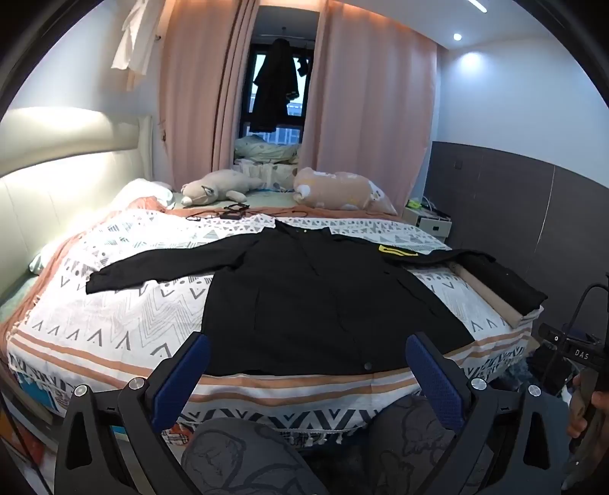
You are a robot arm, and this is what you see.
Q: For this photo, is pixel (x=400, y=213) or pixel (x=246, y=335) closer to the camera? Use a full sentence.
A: When pixel (x=400, y=213) and pixel (x=246, y=335) are compared by distance to the camera, the closer is pixel (x=246, y=335).
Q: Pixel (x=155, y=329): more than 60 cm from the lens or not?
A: No
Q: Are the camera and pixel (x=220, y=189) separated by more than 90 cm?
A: Yes
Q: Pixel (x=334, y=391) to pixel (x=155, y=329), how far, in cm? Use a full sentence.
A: The actual distance between pixel (x=334, y=391) and pixel (x=155, y=329) is close to 35 cm.
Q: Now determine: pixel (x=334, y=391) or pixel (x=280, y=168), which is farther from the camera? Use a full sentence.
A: Of the pair pixel (x=334, y=391) and pixel (x=280, y=168), the one farther out is pixel (x=280, y=168).
